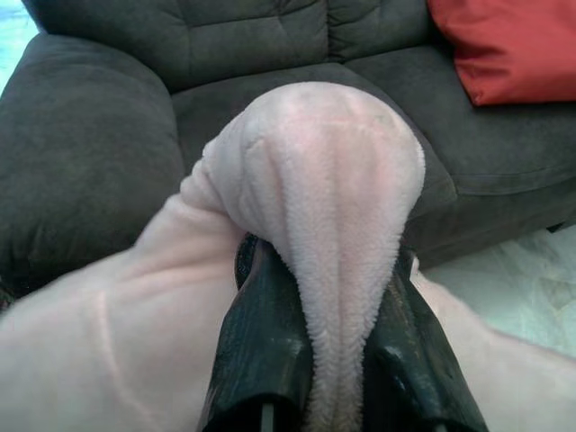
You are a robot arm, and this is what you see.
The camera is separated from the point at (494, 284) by 99 centimeters.
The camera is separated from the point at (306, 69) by 92 centimeters.
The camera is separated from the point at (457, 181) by 72 centimeters.
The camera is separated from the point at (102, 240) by 44 centimeters.
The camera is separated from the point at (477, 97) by 79 centimeters.
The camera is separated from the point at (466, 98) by 82 centimeters.
